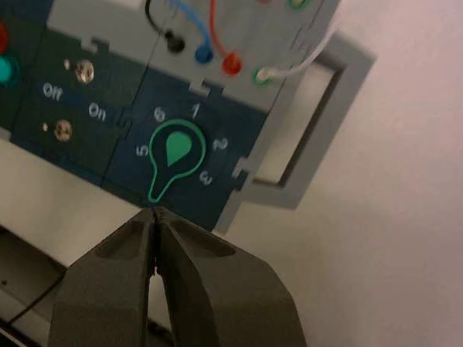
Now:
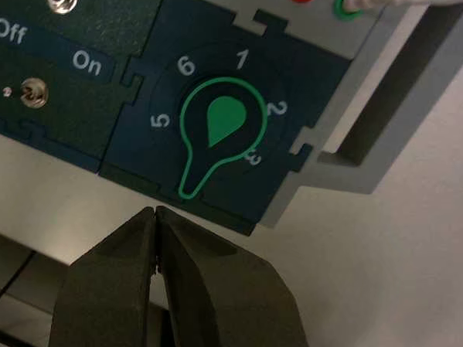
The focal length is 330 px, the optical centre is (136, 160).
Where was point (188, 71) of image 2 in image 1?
[160, 118]
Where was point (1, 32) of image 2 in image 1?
[47, 91]
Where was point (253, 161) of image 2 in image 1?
[206, 181]
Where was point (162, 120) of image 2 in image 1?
[144, 150]
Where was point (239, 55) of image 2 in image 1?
[193, 107]
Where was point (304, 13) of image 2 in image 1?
[233, 82]
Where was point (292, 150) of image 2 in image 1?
[234, 174]
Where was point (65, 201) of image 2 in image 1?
[85, 221]
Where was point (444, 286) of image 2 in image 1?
[417, 324]
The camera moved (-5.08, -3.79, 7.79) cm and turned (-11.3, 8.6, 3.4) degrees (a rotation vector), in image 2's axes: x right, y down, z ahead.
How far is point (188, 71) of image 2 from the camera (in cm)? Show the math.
Match in image 1: (160, 118)
Lens distortion: small
Corrected for the turn = (160, 118) rotated by (11.3, -8.6, -3.4) degrees = (106, 49)
Parallax in x = 106 − 188 = -82 px
Pixels from centre = 106 − 136 = -30 px
Depth = (focal length × move right − pixels from centre × move ahead) ÷ parallax = (330 × (-5.08) − (-30) × 7.79) ÷ (-82) = (-1676.4 − (-233.7)) ÷ (-82) = -1442.7 ÷ (-82) = 17.6 cm
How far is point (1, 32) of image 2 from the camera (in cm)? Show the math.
Match in image 1: (47, 91)
Lens distortion: small
Corrected for the turn = (47, 91) rotated by (11.3, -8.6, -3.4) degrees = (-23, 21)
Parallax in x = -23 − 1 = -24 px
Pixels from centre = -23 − 136 = -159 px
Depth = (focal length × move right − pixels from centre × move ahead) ÷ parallax = (330 × (-5.08) − (-159) × 7.79) ÷ (-24) = (-1676.4 − (-1238.61)) ÷ (-24) = -437.79 ÷ (-24) = 18.2 cm
